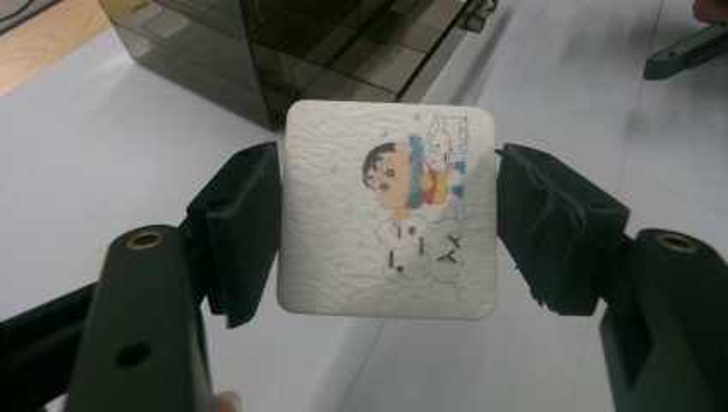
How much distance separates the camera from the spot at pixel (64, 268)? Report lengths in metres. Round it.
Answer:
0.20 m or so.
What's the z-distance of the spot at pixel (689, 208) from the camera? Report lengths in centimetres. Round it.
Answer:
The depth is 23 cm.
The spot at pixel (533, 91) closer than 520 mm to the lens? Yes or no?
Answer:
yes
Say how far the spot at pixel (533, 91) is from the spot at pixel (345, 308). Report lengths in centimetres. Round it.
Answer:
Just about 26 cm.
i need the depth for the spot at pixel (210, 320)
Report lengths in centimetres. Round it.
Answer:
Its depth is about 18 cm.
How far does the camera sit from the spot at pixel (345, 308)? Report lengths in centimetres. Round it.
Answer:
Roughly 9 cm.
